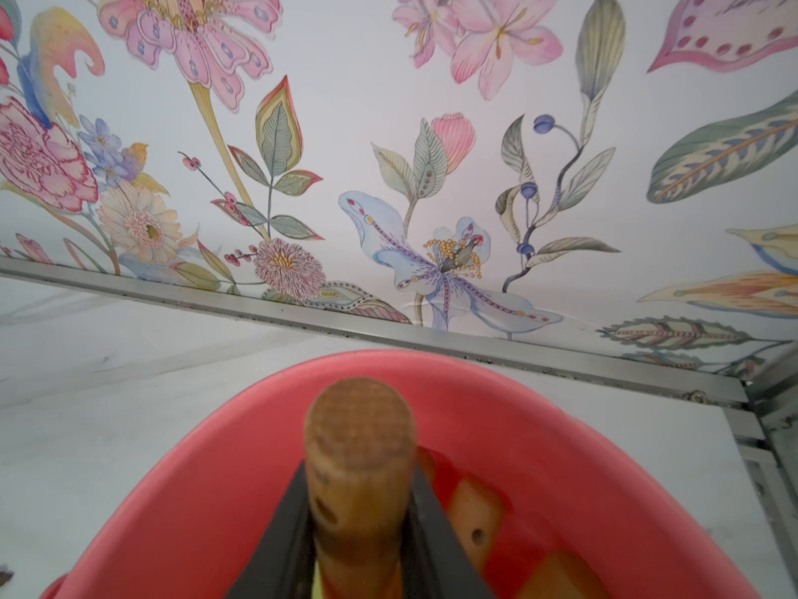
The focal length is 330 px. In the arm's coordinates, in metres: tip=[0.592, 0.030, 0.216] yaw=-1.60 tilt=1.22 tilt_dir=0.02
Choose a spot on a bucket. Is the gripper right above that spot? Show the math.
Bucket: at (174, 543)
Going straight down, the gripper lands at: (357, 478)
Offset right in the image: about -0.077 m
Offset up in the image: about -0.007 m
Image right, in the arm's axes = (cos(yaw), sin(yaw)) = (cos(-1.60), sin(-1.60)) = (-0.029, -1.000)
Image up, in the arm's axes = (-sin(yaw), cos(yaw)) = (1.000, -0.029)
Move = offset right * image right + offset up * image up = -0.077 * (-0.029, -1.000) + (-0.007) * (1.000, -0.029) = (-0.005, 0.077) m
Target = tip + move = (0.592, 0.030) + (-0.005, 0.077) = (0.587, 0.107) m
Distance to move = sqrt((-0.005)^2 + 0.077^2) = 0.077 m
Lined up (within 0.02 m)? 0.077 >= 0.02, so no
